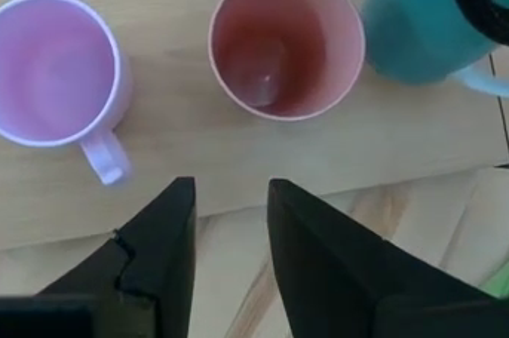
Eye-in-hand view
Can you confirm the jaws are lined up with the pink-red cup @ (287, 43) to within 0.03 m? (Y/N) N
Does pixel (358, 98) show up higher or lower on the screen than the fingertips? higher
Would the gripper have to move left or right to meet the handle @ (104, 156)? left
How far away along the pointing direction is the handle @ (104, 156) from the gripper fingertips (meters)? 0.155 m
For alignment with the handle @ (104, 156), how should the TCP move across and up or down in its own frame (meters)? 0.060 m left / 0.062 m down
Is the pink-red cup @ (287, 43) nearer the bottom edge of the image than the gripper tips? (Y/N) N
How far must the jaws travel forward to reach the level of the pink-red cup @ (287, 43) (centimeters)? 25.3 cm
